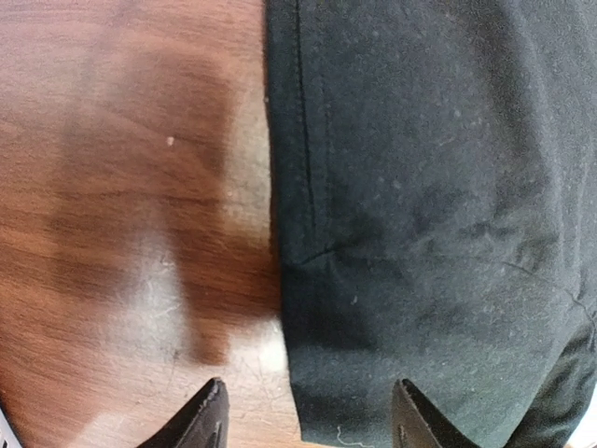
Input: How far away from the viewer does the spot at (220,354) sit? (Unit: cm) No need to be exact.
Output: About 10 centimetres.
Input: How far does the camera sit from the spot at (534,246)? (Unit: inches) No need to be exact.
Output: About 4 inches.
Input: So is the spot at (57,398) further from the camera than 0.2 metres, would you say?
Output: No.
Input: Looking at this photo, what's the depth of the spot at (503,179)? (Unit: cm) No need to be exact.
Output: About 10 centimetres.
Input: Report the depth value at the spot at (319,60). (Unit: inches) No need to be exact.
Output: About 3 inches.
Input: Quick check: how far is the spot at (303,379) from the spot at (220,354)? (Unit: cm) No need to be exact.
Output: About 3 centimetres.
